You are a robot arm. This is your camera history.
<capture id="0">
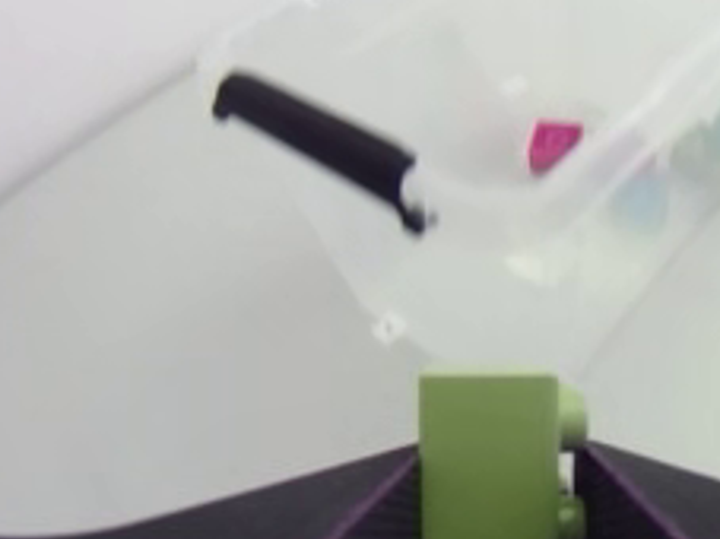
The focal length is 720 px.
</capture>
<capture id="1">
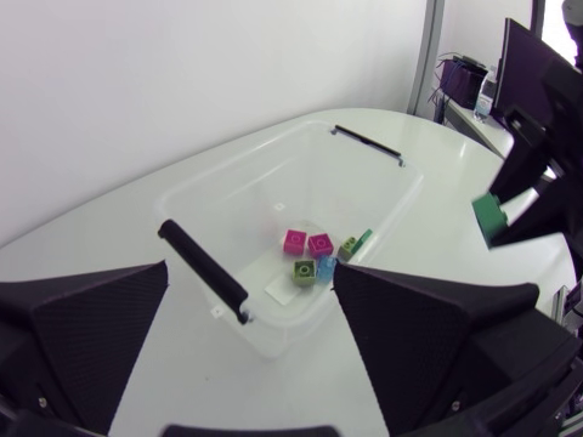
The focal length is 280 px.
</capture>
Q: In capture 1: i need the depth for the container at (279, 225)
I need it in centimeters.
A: It's 44.2 centimetres away.
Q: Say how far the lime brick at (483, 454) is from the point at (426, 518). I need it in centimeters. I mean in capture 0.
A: Straight line: 1.2 centimetres.
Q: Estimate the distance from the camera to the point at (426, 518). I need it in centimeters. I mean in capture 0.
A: About 9.8 centimetres.
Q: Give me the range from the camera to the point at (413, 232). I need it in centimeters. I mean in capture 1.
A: I'd estimate 50.1 centimetres.
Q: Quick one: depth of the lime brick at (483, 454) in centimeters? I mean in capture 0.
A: It's roughly 9.8 centimetres from the lens.
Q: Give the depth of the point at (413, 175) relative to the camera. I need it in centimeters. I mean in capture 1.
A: Depth: 32.8 centimetres.
